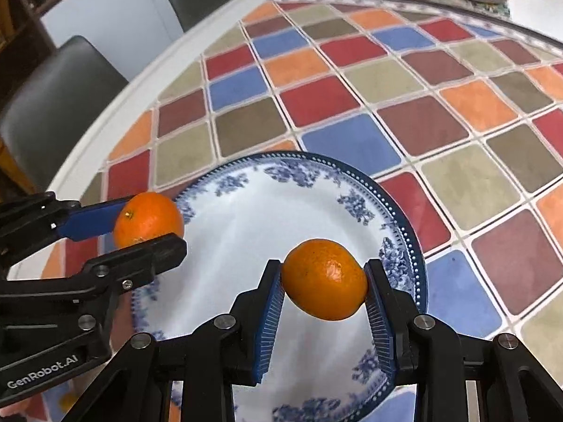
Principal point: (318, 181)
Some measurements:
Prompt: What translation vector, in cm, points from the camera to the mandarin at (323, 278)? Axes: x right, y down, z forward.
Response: (0.0, 3.2, 10.1)

